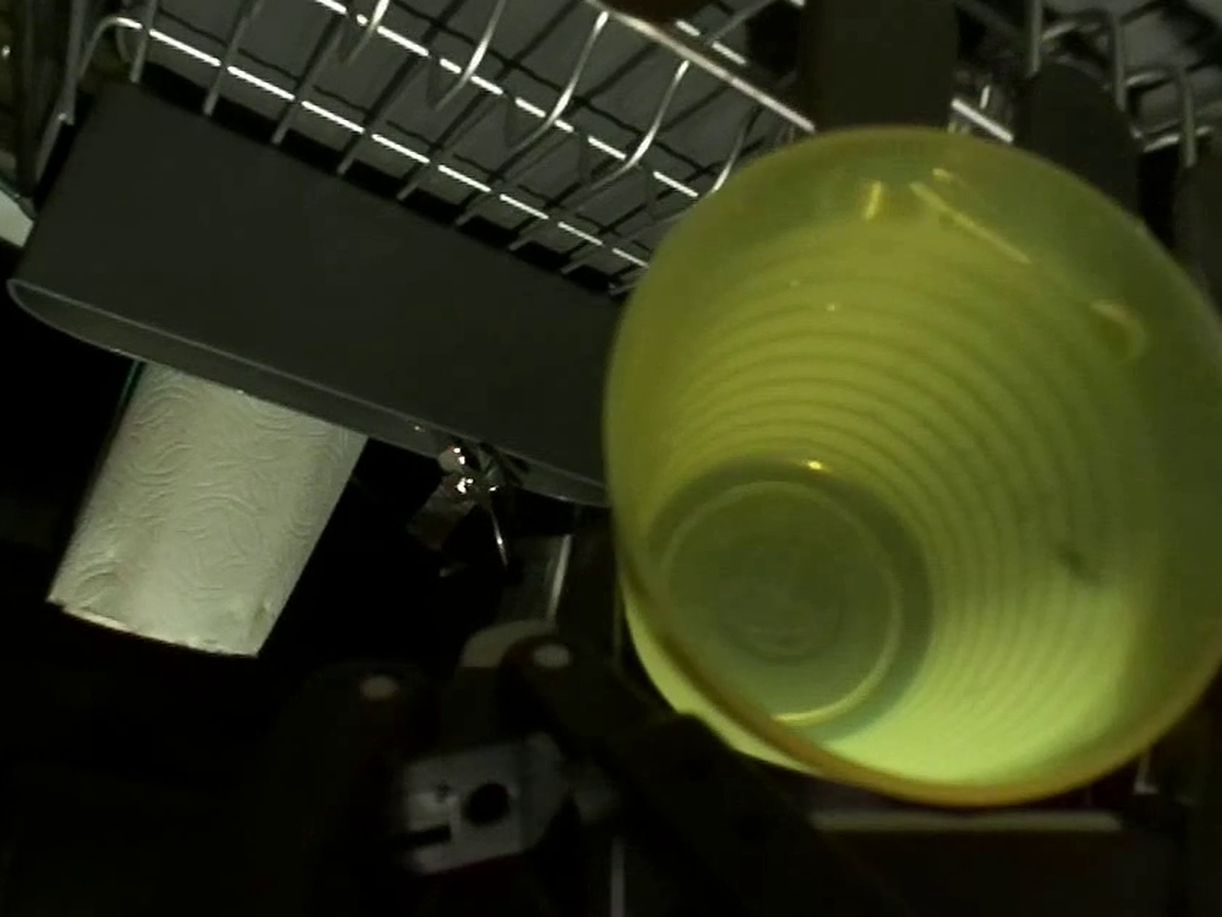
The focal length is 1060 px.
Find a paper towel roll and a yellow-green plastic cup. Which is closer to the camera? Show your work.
Paper towel roll: pixel (217, 486), depth ≈ 62.0 cm
Yellow-green plastic cup: pixel (937, 475), depth ≈ 18.8 cm
Comparison: 18.8 < 62.0
Closer to the camera: yellow-green plastic cup
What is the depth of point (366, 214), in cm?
50.9
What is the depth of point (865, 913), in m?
0.074
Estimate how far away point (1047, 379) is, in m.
0.168
